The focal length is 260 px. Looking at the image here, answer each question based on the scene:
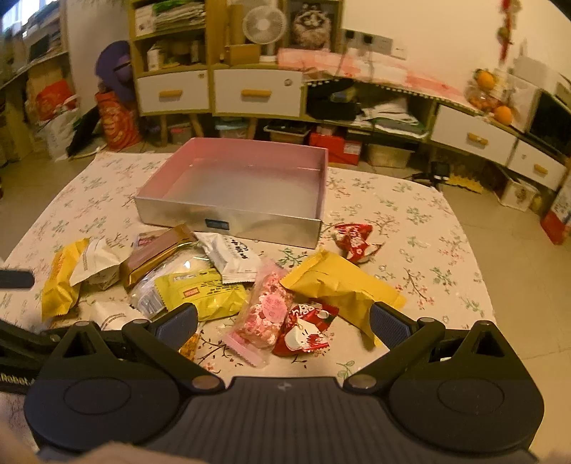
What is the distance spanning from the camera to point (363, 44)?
93.4 cm

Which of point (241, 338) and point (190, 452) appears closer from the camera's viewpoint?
point (190, 452)

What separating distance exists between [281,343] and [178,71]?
1.143m

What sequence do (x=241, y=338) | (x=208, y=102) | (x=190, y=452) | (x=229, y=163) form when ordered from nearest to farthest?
1. (x=190, y=452)
2. (x=241, y=338)
3. (x=229, y=163)
4. (x=208, y=102)

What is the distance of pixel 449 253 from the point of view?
0.335 m

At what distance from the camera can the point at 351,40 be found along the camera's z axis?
927 mm

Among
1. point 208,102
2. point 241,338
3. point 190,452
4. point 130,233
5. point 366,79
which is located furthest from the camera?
point 208,102

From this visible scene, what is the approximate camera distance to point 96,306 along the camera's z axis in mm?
190

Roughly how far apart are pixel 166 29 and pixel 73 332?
1211 millimetres

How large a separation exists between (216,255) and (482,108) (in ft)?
4.534

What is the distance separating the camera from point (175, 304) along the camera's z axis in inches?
8.87

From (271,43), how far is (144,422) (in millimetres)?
1275

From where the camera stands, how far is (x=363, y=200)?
408 mm

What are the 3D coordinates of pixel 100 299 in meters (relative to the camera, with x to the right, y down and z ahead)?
(-0.218, 0.068, 0.258)

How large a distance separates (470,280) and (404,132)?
844 mm

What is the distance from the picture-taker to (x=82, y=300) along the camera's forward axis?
252mm

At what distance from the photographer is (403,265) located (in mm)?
317

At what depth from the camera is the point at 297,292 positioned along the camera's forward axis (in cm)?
25.4

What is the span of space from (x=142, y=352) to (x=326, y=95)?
1.064 metres

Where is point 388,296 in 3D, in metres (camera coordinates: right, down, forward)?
(0.103, 0.052, 0.242)

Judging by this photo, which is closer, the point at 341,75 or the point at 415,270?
the point at 415,270

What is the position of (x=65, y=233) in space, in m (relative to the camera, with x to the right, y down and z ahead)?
(-0.359, -0.015, 0.329)
